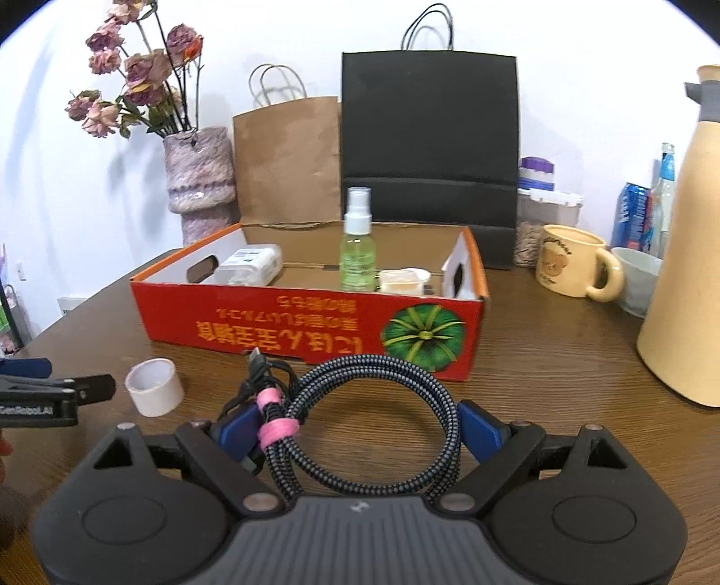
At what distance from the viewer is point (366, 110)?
0.396 m

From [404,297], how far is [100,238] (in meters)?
0.957

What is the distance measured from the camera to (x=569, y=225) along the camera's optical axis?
0.413m

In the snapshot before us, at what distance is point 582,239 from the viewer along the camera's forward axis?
398 mm

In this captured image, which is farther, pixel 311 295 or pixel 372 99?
pixel 372 99

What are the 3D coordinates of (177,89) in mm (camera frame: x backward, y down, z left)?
(-420, -421, 329)

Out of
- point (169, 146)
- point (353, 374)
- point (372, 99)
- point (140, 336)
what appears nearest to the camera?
point (353, 374)

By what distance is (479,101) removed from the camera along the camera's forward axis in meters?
0.357

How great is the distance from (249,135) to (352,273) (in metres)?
0.400

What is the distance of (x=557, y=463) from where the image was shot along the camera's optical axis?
0.079 m

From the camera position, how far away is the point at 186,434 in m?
0.078

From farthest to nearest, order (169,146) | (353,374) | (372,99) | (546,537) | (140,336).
(169,146), (372,99), (140,336), (353,374), (546,537)

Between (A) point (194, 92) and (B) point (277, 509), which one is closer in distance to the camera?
(B) point (277, 509)

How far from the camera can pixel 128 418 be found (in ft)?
0.693

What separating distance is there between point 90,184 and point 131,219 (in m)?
0.217

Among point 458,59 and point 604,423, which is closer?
point 604,423

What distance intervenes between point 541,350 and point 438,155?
0.961 ft

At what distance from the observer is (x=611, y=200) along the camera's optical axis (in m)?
0.464

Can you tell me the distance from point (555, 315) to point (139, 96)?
0.664 metres

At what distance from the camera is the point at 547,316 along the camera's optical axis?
333mm

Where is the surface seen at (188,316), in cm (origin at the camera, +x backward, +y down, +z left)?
(-27.6, -0.8, 15.7)

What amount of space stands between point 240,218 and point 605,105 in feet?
2.414

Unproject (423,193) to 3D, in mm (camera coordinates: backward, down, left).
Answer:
(-438, -184, -87)
